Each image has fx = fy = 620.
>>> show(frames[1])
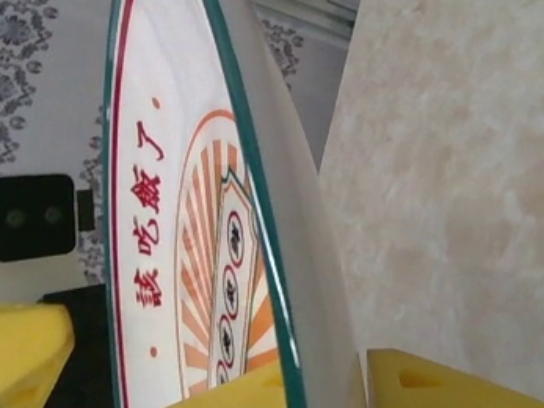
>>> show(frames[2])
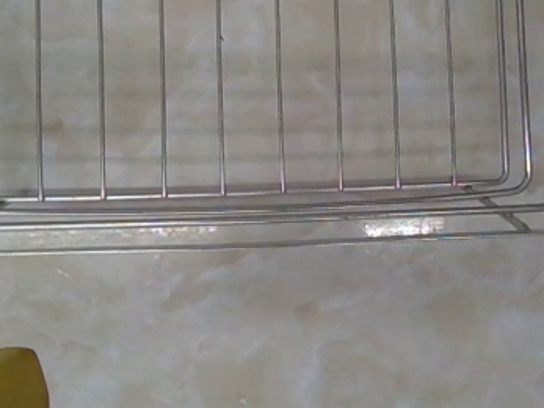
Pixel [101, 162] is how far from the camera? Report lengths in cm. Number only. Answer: 34.3
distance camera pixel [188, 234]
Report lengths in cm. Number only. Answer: 34.5
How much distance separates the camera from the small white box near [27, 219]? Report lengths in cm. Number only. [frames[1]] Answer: 31.5
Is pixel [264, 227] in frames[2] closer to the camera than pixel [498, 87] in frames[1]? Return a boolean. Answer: True
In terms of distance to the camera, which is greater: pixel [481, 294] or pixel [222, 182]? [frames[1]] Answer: pixel [481, 294]
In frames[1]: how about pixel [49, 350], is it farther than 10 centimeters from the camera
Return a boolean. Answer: True
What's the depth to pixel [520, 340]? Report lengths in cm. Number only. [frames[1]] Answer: 34.2
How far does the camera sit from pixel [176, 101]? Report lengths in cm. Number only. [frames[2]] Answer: 34.1
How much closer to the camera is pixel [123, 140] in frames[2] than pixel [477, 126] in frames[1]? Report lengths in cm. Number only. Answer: 7.8
